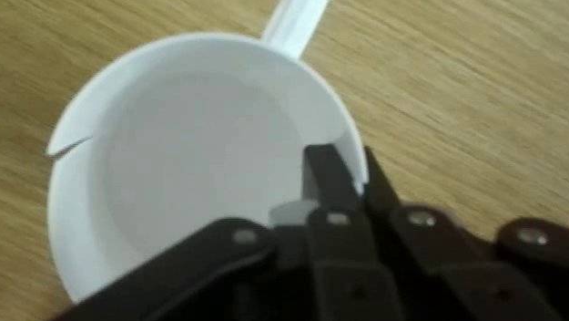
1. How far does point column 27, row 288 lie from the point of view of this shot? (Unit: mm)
Roughly 249 mm.
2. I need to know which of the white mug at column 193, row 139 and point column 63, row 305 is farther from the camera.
Point column 63, row 305 is further.
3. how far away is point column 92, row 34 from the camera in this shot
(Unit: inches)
I'd say 8.9 in.
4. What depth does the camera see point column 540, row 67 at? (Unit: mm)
239 mm or so.
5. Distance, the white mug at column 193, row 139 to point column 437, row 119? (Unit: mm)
About 99 mm, straight-line.
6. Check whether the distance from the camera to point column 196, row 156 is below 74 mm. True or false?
false
